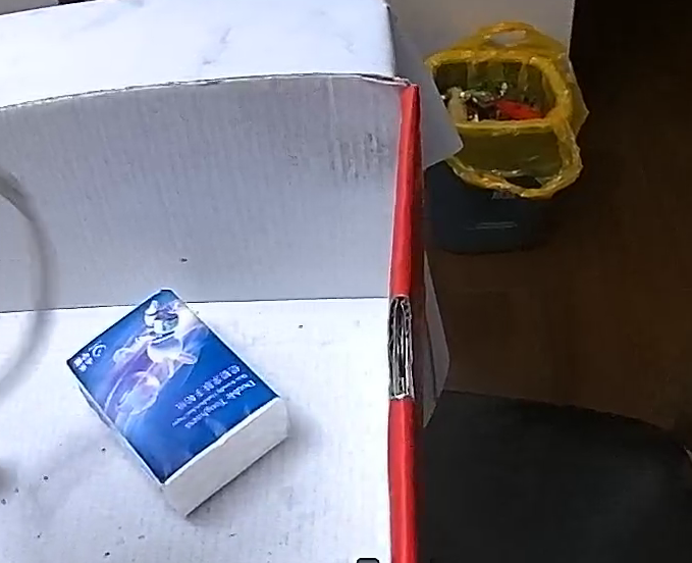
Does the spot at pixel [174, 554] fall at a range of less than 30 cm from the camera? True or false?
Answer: True.
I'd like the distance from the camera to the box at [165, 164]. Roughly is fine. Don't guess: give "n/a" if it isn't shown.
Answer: The camera is 27 cm from the box at [165, 164].
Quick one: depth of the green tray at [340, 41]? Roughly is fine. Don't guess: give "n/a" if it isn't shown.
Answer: n/a
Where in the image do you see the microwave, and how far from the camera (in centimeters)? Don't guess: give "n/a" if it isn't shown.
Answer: n/a
